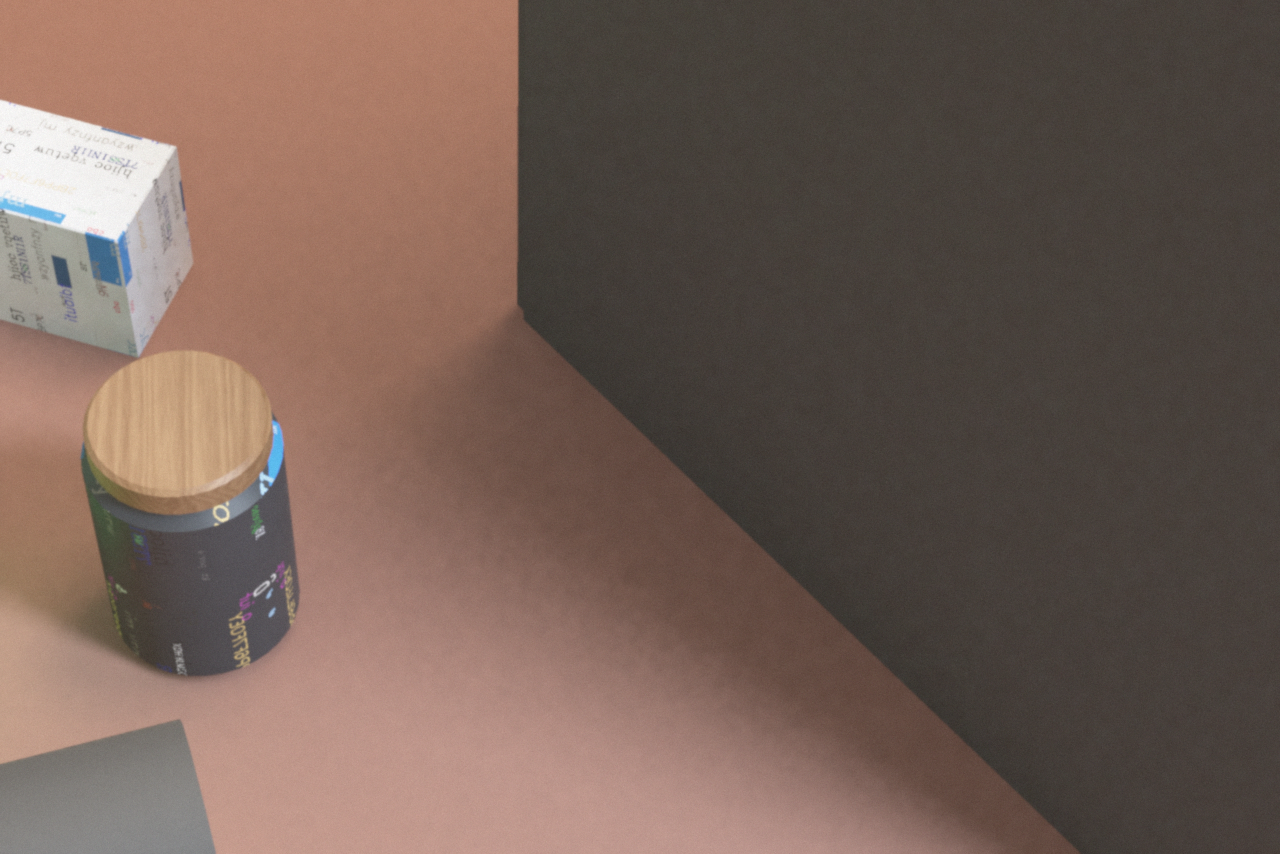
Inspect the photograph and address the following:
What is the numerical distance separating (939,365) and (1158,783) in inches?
6.93

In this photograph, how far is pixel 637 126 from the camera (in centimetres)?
100.2

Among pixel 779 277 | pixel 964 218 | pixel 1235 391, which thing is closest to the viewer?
pixel 1235 391

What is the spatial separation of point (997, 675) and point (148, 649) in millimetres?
340

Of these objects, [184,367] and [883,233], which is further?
[184,367]

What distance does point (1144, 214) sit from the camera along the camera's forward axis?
78.3cm

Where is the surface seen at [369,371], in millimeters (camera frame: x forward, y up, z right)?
(1153, 25, -122)

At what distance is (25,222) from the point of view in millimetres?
1101

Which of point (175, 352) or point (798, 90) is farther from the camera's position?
point (175, 352)

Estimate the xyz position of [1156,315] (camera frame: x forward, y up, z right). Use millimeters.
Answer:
(804, 35, 162)

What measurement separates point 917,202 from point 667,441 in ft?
0.891

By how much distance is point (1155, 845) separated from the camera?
0.967m

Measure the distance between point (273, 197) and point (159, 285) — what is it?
89 millimetres

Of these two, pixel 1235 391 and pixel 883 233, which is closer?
pixel 1235 391

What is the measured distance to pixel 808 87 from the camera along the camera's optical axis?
894 mm

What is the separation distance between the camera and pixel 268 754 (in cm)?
102.9

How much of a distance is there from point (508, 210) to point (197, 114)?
0.537 ft

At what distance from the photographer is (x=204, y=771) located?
3.355 feet

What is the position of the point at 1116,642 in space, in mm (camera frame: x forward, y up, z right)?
(917, -77, 170)

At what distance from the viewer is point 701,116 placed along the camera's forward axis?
37.81 inches

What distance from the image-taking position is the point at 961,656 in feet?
3.318

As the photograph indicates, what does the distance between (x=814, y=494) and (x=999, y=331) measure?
0.181 meters

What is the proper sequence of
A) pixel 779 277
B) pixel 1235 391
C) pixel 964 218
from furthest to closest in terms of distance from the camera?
pixel 779 277 → pixel 964 218 → pixel 1235 391
